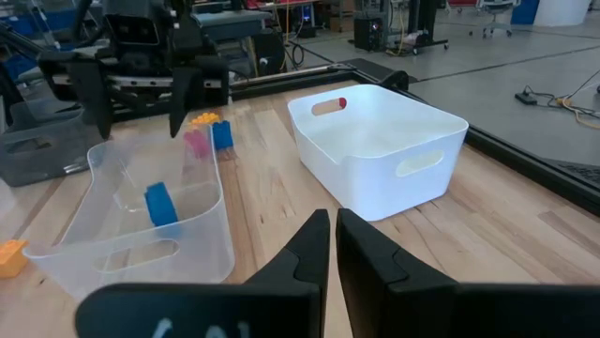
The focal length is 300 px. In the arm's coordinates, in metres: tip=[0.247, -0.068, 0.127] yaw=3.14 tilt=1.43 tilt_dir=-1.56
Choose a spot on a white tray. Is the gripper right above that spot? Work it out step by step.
White tray: at (376, 141)
Spot straight below the gripper: below the image
Error right in the image ≈ 0.088 m
Error up in the image ≈ 0.336 m
Image right, in the arm's axes = (cos(yaw), sin(yaw)) = (cos(3.14), sin(3.14)) = (-1.000, 0.002)
Image up, in the arm's axes = (-sin(yaw), cos(yaw)) = (-0.002, -1.000)
Move = error right × image right + error up × image up = 0.088 × (-1.000, 0.002) + 0.336 × (-0.002, -1.000) = (-0.089, -0.336) m
New position = tip + move = (0.247, -0.068) + (-0.089, -0.336) = (0.158, -0.404) m
Length of the move = √((-0.089)² + (-0.336)²) = 0.348 m
Lined up (within 0.02 m)? 0.348 ≥ 0.02, so no
